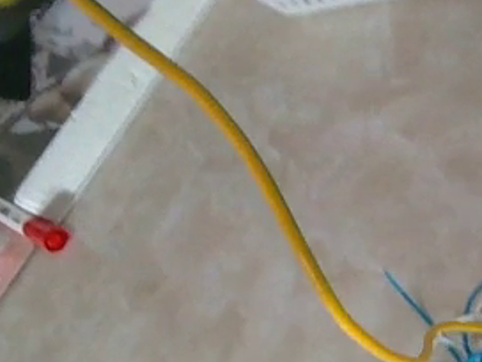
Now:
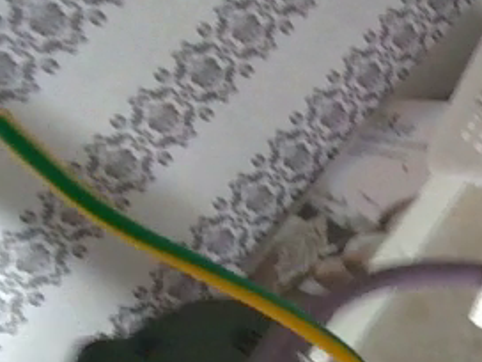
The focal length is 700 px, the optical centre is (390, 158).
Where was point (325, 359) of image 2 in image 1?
[38, 205]
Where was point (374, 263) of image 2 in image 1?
[94, 89]
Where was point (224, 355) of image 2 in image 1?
moved
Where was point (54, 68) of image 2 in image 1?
out of view
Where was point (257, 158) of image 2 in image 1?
out of view
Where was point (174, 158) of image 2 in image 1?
out of view
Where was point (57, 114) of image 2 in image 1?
out of view
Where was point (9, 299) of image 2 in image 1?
out of view
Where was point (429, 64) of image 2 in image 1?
out of view
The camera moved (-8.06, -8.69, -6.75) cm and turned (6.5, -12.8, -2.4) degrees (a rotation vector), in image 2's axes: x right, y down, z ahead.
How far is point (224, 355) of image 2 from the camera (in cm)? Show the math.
Same point in image 1: it moved, so can't triangulate
Estimated depth ≈ 17.4 cm
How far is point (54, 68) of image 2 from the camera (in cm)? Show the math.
Same point in image 1: out of view, so can't triangulate
Estimated depth ≈ 61.9 cm
